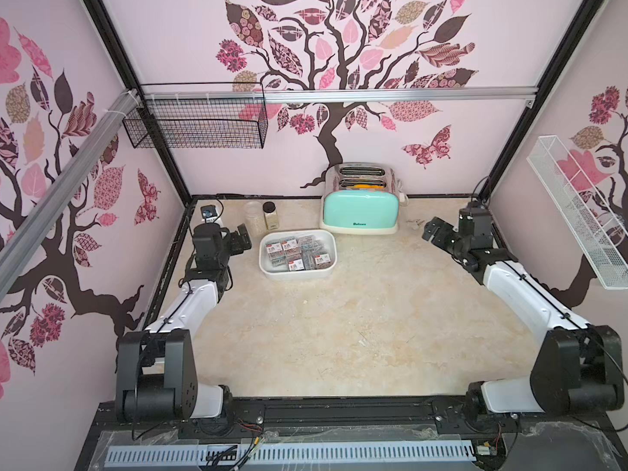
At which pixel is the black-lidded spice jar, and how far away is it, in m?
(271, 222), 1.098 m
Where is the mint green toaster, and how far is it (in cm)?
(361, 198), 99.5 cm
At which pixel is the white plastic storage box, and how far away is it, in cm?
(294, 254), 101.4 cm
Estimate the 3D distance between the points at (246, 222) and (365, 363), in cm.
58.5
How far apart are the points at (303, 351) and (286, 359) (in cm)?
5.2
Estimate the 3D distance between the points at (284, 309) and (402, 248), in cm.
44.8
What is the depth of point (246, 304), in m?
0.955
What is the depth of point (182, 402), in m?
0.430
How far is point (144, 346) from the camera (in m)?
0.466
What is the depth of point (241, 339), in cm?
88.4
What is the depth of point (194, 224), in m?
1.175
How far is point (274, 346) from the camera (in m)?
0.877
